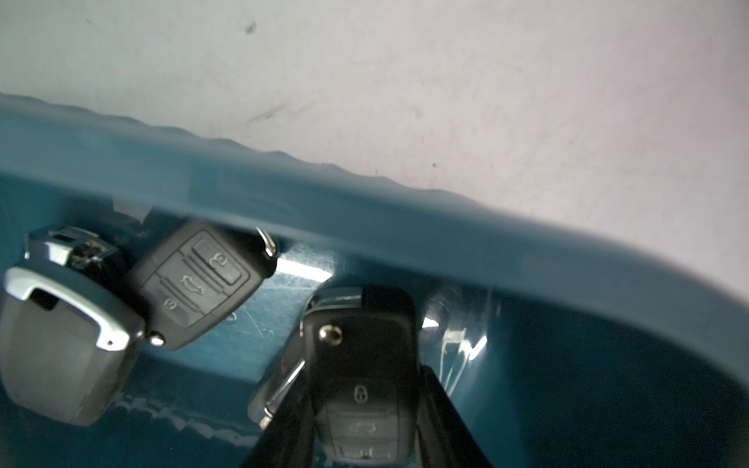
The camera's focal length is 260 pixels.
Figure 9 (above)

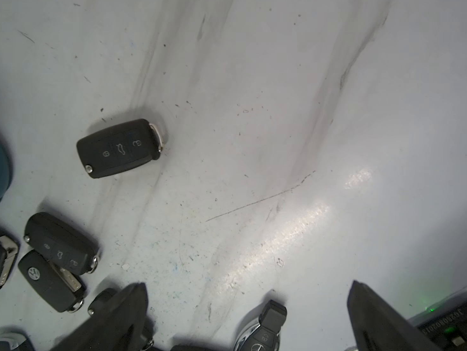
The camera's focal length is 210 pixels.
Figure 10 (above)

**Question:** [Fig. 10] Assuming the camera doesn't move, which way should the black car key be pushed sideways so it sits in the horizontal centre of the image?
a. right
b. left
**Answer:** a

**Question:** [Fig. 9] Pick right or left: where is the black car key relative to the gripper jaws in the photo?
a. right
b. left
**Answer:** b

